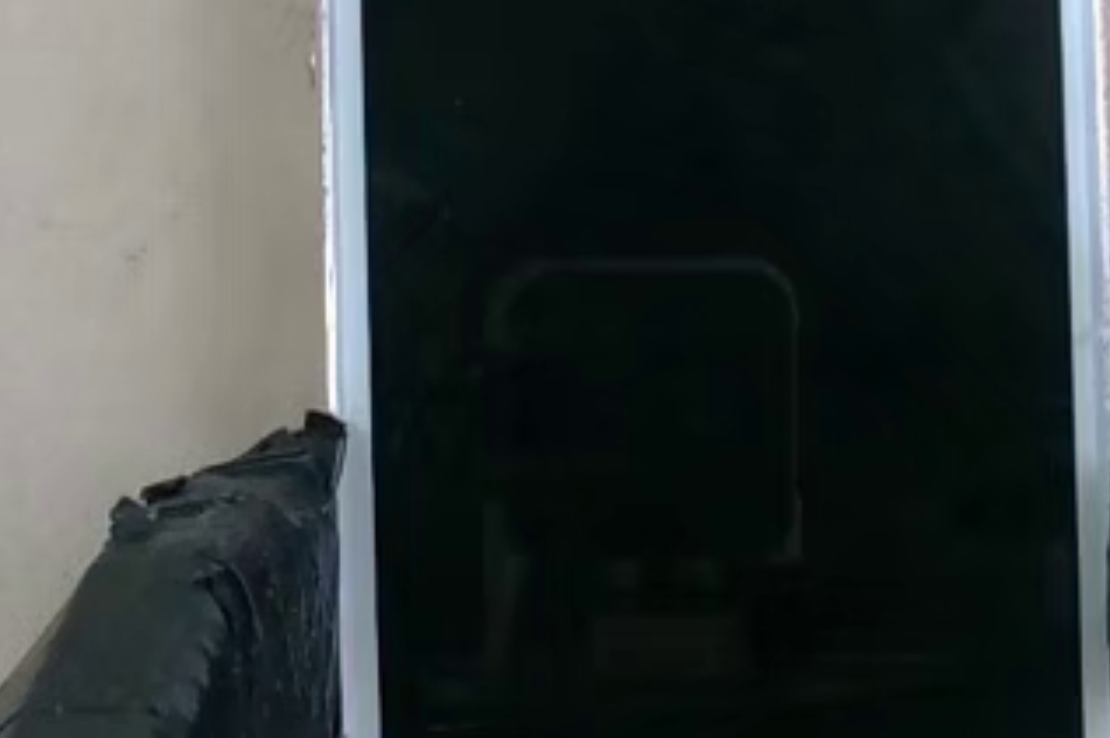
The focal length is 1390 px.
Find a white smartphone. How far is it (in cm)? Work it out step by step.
Location: (716, 1)
Opposite edges: (330, 361), (1107, 338)
Apparent span = sqrt((1107 - 330)**2 + (361 - 338)**2) = 777 px
True span ~ 5.4 cm
Depth = focal length * true span / apparent span = 1390 * 5.4 / 777 = 9.7 cm
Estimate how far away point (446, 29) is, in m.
0.10
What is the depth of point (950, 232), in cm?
9.6
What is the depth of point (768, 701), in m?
0.10
